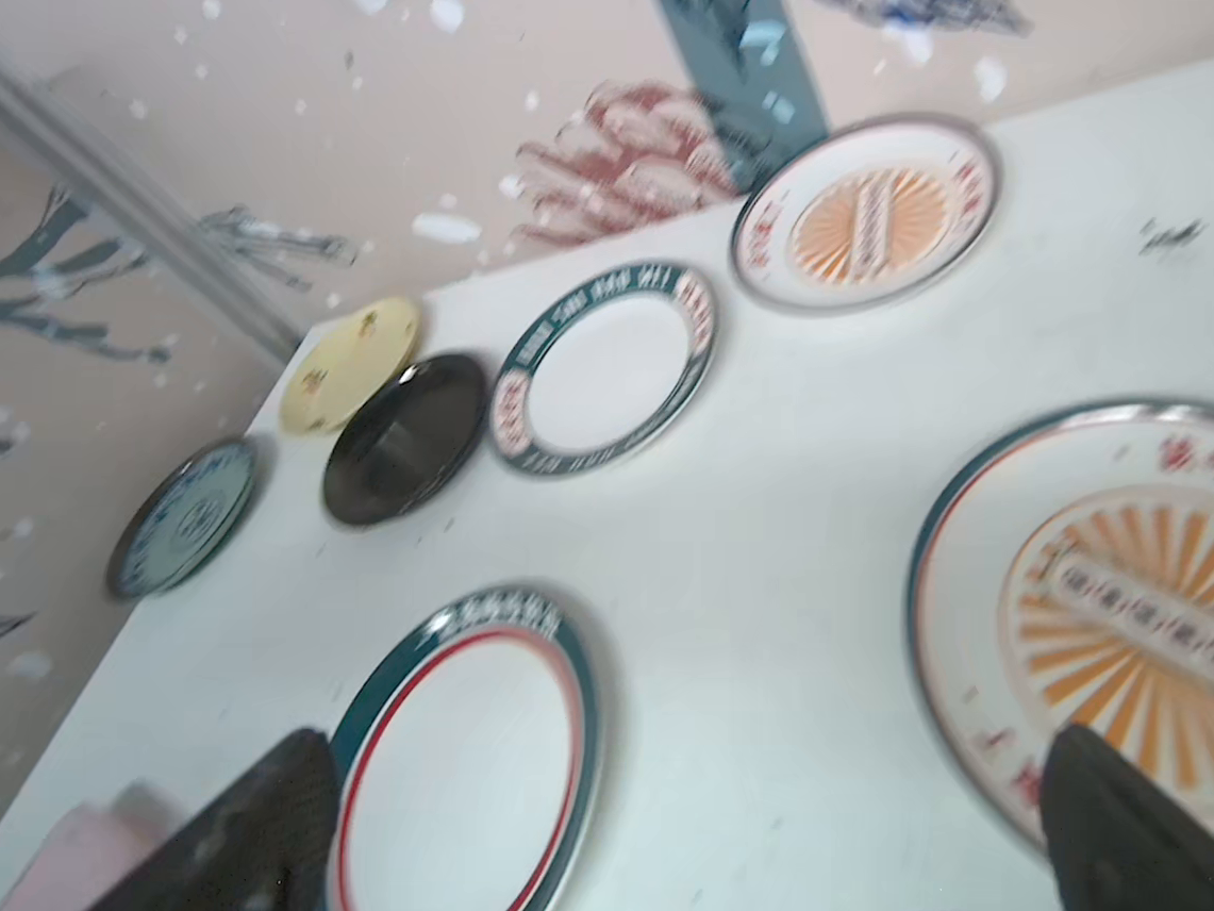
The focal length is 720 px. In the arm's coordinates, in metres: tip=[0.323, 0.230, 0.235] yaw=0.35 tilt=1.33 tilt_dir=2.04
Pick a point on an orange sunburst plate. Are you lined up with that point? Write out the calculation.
Orange sunburst plate: at (1209, 674)
Going straight down, the gripper lands: below the picture
Offset right in the picture ~ 0.104 m
Offset up in the picture ~ 0.079 m
Picture right, in the arm's axes = (cos(yaw), sin(yaw)) = (cos(0.35), sin(0.35)) = (0.939, 0.343)
Picture up, in the arm's axes = (-sin(yaw), cos(yaw)) = (-0.343, 0.939)
Move = offset right * picture right + offset up * picture up = 0.104 * (0.939, 0.343) + 0.079 * (-0.343, 0.939) = (0.071, 0.110) m
New position = tip + move = (0.323, 0.230) + (0.071, 0.110) = (0.394, 0.340) m
Length of the move = sqrt(0.071**2 + 0.110**2) = 0.131 m
Lined up (within 0.02 m)? 0.131 >= 0.02, so no
